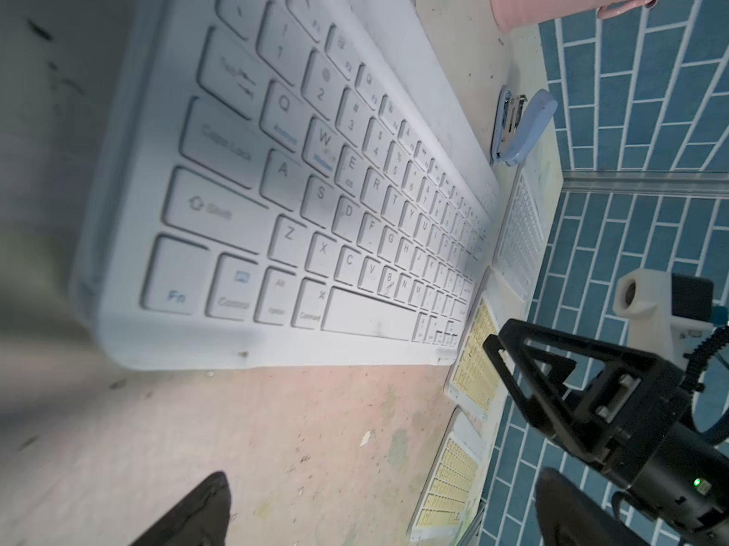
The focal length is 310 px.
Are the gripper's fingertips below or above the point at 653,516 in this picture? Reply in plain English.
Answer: The gripper's fingertips appear above the point at 653,516 in the picture.
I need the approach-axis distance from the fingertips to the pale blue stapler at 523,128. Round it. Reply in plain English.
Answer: Moving straight along its axis, the tool tip reaches the level of the pale blue stapler at 523,128 after 25 cm.
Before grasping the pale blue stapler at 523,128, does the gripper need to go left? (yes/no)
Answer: No.
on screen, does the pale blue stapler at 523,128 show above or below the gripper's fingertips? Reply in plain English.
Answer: In the image, the pale blue stapler at 523,128 is above the gripper's fingertips.
